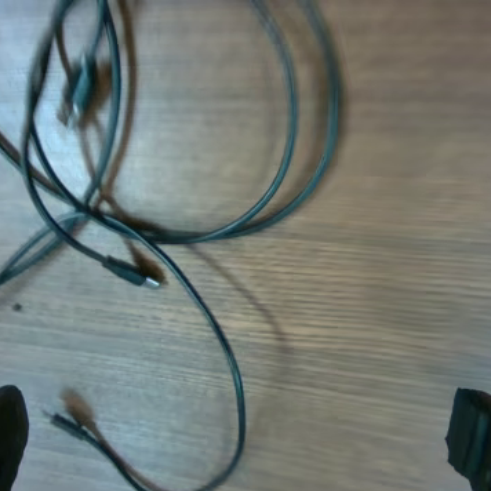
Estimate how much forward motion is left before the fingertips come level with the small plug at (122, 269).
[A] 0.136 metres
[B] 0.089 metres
A

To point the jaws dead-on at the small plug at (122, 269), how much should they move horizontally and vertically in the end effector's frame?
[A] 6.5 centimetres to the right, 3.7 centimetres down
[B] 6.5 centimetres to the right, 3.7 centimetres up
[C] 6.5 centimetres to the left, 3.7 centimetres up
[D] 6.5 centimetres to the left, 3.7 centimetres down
D

